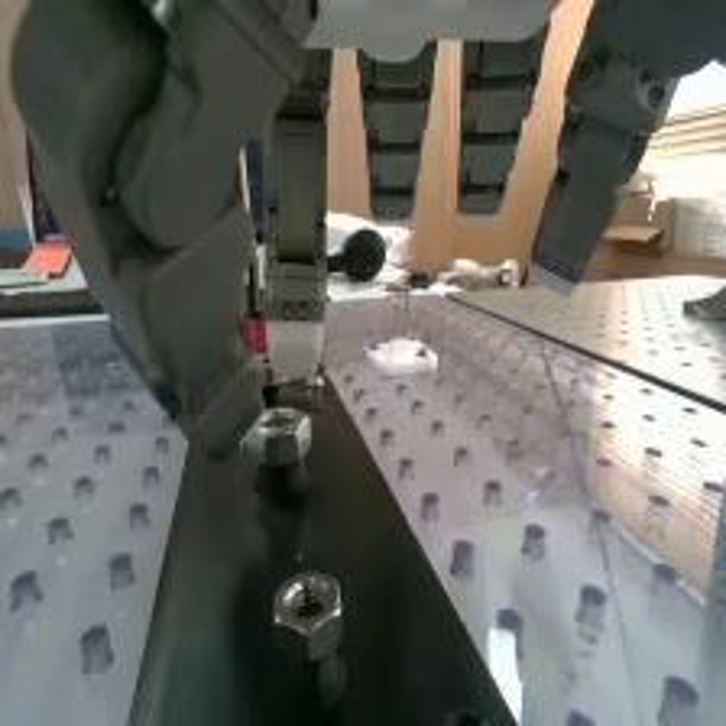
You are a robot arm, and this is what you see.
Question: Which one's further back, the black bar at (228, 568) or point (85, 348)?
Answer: Point (85, 348) lies farther out.

